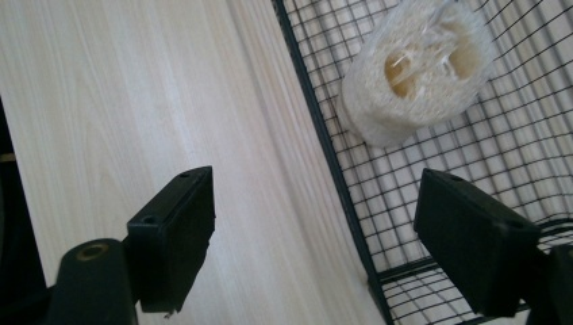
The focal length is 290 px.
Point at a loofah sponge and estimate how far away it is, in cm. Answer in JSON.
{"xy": [420, 69], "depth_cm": 14.2}
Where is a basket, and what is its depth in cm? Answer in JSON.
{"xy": [502, 145], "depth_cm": 21.2}
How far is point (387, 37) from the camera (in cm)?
13.8
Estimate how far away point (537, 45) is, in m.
0.214
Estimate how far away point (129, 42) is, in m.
0.243
